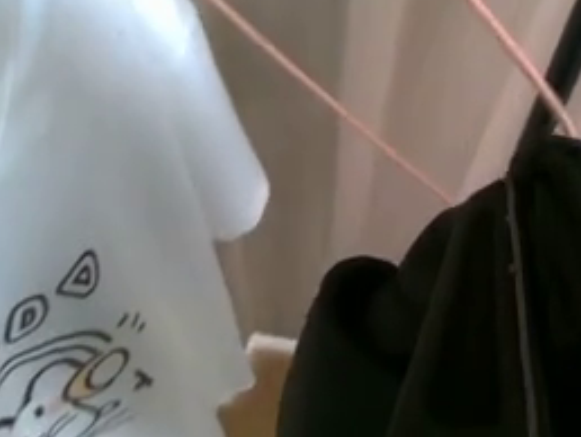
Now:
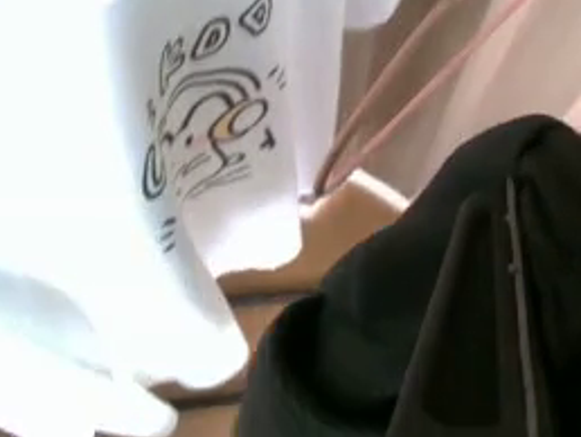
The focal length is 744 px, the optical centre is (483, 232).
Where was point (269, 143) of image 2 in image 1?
[144, 382]
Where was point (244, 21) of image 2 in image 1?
[63, 290]
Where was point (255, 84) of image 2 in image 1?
[104, 338]
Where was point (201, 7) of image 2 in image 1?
out of view
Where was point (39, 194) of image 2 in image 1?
out of view
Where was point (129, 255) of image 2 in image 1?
out of view
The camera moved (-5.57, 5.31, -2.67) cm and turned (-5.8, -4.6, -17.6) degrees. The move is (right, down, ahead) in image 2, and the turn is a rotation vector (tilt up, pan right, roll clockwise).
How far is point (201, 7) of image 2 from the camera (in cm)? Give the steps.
Match in image 1: out of view, so can't triangulate
Estimated depth ~ 44.5 cm
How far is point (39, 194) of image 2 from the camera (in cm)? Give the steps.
Match in image 1: out of view, so can't triangulate
Estimated depth ~ 39.5 cm
